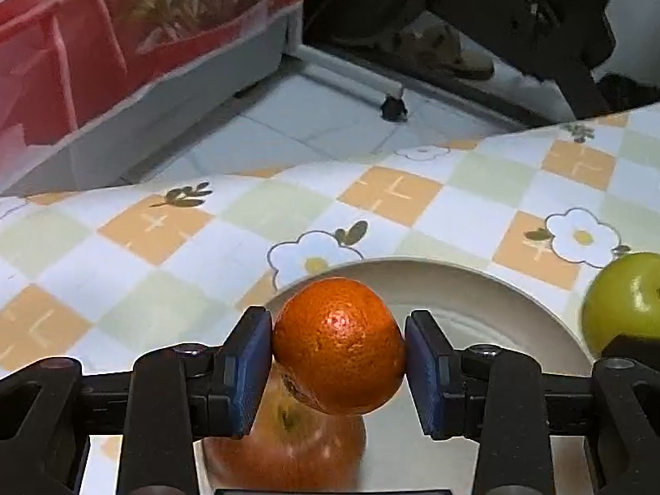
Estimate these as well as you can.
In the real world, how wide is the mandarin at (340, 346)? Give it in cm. 3.0 centimetres
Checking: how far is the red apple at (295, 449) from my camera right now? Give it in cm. 21.8 centimetres
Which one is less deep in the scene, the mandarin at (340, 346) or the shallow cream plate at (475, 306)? the mandarin
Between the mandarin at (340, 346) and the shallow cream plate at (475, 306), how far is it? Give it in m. 0.195 metres
